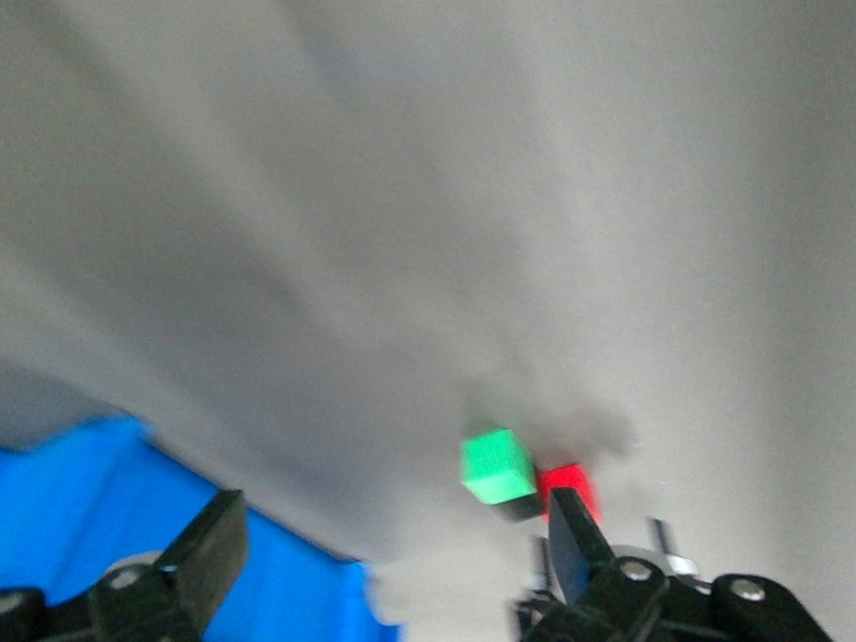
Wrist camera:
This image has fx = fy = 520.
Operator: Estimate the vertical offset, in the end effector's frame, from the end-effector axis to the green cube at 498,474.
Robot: It's 52 mm down.
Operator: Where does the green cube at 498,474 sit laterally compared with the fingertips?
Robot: 54 mm right, approximately.
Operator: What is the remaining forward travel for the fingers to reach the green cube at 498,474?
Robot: 178 mm forward.
